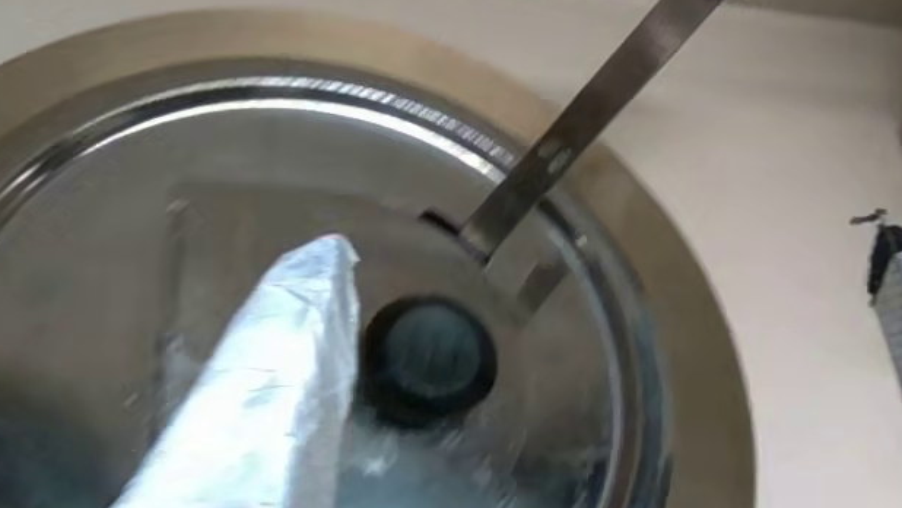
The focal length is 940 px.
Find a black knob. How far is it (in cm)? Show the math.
Position in the image: (426, 372)
Opposite edges: (429, 297), (429, 424)
Size in pixels = 424 - 297 = 127 px
Physical size ≈ 4.0 cm
Distance = focal length * physical size / size in pixels = 940 * 4.0 / 127 = 29.6 cm
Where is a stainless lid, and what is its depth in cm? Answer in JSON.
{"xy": [63, 222], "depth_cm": 29.9}
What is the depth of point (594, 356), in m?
0.337
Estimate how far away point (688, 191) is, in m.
0.391
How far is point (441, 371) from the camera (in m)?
0.292
